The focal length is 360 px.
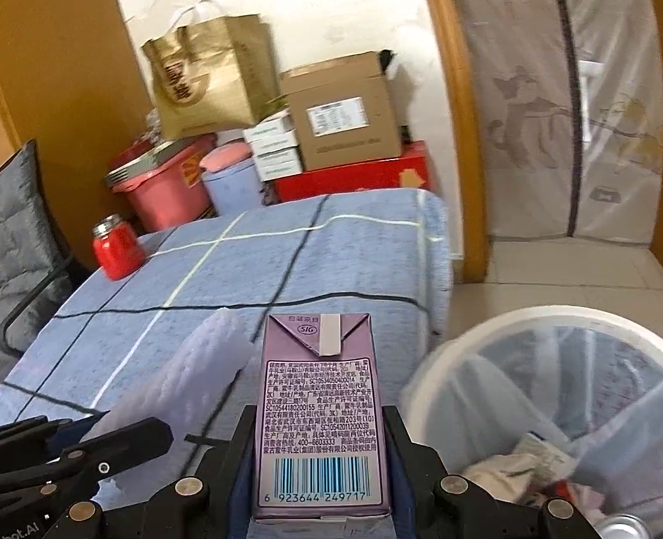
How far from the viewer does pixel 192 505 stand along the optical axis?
63 mm

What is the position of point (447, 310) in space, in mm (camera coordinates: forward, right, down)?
(361, 119, 40)

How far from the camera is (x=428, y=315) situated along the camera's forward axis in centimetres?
32.9

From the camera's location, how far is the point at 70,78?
75.6 centimetres

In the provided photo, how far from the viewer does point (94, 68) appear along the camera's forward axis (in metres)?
0.834

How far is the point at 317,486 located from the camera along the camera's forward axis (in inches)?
3.16

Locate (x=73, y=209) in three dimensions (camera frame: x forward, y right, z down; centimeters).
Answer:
(80.9, -69.8, -19.5)

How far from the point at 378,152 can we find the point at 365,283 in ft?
1.945

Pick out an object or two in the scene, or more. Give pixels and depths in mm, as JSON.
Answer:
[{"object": "purple carton", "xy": [321, 415], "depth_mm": 96}, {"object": "pink tub", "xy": [166, 189], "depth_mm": 926}, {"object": "red box", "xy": [354, 174], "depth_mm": 885}, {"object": "grey chair", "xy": [9, 237], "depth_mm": 593}]

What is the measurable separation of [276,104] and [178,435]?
0.918 m

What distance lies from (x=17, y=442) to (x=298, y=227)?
17.30 inches

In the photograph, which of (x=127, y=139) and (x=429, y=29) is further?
(x=127, y=139)

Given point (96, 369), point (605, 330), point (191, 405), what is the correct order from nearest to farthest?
point (191, 405) → point (605, 330) → point (96, 369)

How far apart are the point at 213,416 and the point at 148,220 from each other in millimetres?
890

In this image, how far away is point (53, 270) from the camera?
0.605 metres

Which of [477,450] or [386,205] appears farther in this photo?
[386,205]

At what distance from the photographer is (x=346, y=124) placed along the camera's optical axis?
0.830 metres

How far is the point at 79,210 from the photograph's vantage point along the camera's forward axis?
2.718ft
